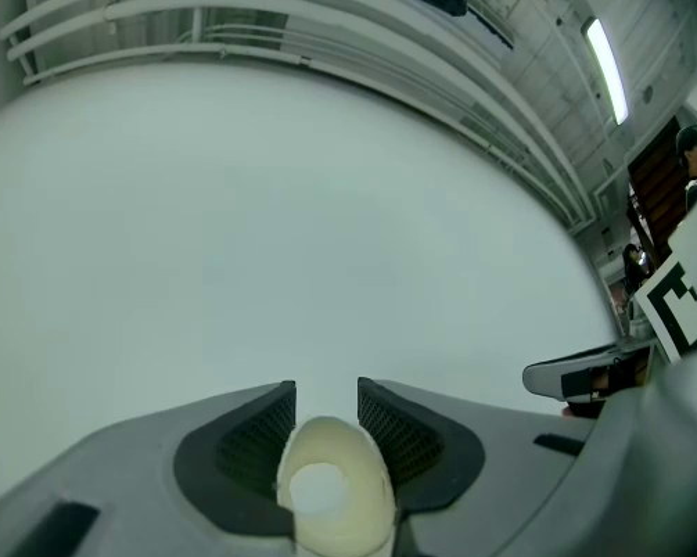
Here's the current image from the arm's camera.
How much farther pixel [333, 82] is than pixel [212, 104] from the camera: 16.0 inches.
In camera coordinates, pixel [143, 348] has a depth of 7.0 inches.
The distance of pixel [491, 184] from pixel [333, 82] is about 40.8 inches.
Pixel [491, 184] has a depth from the camera of 41.5 inches.
Looking at pixel [227, 107] and pixel [362, 132], the one further back is pixel [362, 132].
Pixel [212, 104] and pixel [143, 348] are 28.9 inches apart.
